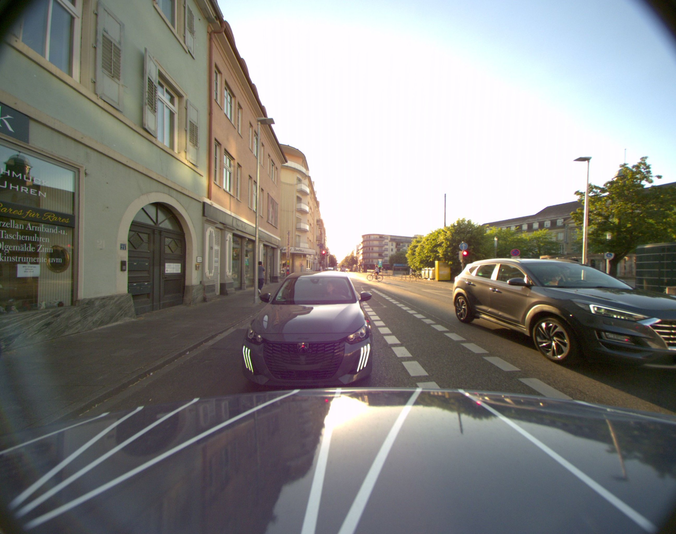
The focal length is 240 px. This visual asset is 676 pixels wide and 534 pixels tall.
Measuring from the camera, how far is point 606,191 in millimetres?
14343

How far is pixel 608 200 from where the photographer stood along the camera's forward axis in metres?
14.6

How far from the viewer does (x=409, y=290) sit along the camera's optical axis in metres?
16.5

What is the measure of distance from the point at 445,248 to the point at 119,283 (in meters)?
28.0

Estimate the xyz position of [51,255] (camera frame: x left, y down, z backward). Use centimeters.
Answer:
(555, -28, -458)

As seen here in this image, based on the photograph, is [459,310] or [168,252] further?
[168,252]

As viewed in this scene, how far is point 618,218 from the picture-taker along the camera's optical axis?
13144mm

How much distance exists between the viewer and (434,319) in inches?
289

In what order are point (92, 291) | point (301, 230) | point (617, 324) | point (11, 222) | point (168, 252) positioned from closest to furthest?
point (617, 324) < point (11, 222) < point (92, 291) < point (168, 252) < point (301, 230)

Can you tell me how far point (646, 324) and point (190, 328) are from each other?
8.10 metres

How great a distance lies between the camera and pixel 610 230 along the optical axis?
45.6ft

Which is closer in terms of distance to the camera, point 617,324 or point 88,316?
point 617,324

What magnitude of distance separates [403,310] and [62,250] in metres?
9.05

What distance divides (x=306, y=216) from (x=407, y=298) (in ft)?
103

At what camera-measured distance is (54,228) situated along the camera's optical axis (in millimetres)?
4342

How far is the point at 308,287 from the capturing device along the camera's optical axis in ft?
13.9

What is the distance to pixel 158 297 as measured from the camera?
287 inches

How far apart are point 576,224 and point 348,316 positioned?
22.0 metres

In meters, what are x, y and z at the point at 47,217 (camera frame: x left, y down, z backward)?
(5.67, -1.02, -4.62)

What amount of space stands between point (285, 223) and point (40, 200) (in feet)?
107

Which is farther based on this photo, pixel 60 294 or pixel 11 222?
pixel 60 294

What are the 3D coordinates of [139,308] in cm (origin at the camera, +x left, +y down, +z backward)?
(553, 106, -656)

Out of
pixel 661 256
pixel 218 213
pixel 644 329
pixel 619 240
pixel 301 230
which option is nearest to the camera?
pixel 644 329
